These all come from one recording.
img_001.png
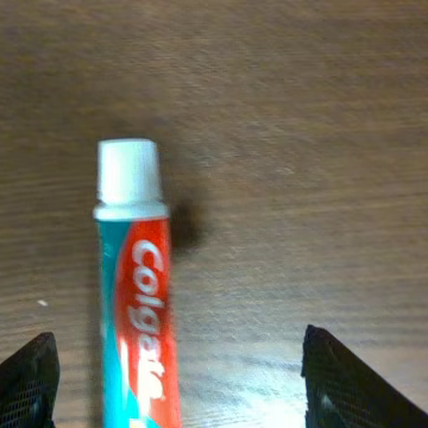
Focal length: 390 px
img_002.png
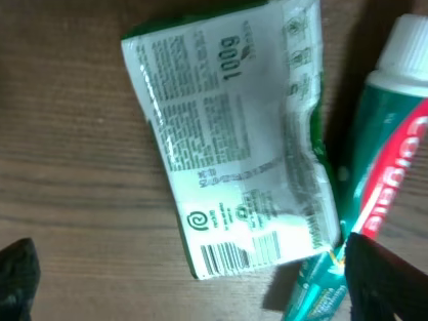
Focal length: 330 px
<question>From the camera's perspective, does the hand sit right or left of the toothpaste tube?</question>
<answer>Left.</answer>
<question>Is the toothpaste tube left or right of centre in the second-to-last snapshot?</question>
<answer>Left.</answer>
